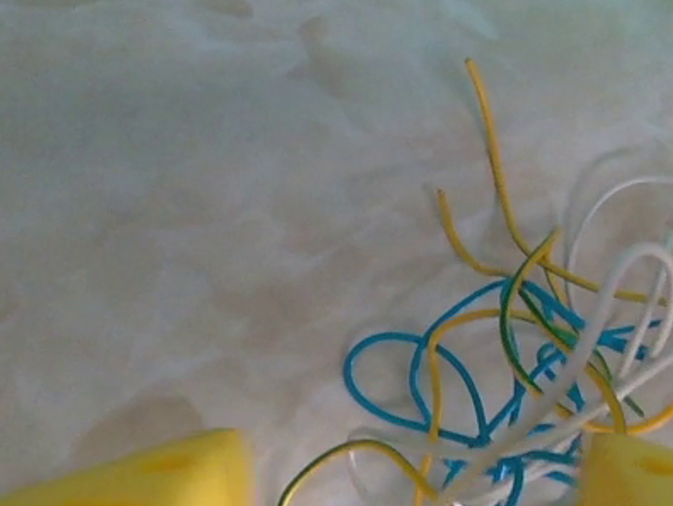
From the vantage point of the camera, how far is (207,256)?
0.154 m

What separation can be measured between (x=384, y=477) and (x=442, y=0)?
0.126 m

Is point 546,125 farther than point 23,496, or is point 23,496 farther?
point 546,125

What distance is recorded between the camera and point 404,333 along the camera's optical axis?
0.165 metres

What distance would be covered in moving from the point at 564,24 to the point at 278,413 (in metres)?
0.138

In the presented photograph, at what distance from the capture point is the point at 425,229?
171mm

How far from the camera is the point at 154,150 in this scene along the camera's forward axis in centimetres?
15.4

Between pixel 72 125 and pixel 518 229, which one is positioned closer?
pixel 72 125

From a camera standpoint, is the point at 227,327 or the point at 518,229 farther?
the point at 518,229

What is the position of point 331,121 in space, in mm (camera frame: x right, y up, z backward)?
(-1, 33, -167)

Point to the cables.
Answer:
(539, 385)

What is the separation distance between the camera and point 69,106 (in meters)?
0.150

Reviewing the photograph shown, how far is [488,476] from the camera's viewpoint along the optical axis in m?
0.166

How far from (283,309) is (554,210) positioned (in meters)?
0.081

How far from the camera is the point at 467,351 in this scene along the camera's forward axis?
170 mm

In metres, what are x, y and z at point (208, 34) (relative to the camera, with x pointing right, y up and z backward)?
(-0.030, 0.052, -0.161)

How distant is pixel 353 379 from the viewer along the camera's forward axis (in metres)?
0.160

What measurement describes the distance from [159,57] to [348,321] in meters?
0.075
